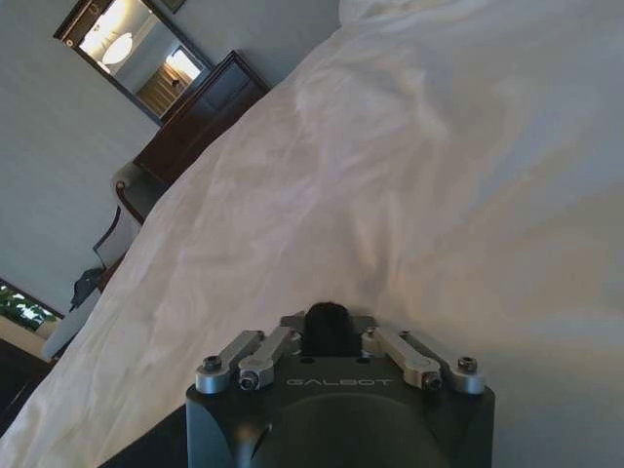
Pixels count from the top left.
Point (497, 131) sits 0.23 meters from the camera.
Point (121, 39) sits 2.92 meters from the camera.
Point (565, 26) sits 0.26 meters from the camera.
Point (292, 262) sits 0.33 meters from the camera.
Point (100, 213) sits 3.52 meters from the camera.
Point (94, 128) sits 3.20 meters from the camera.
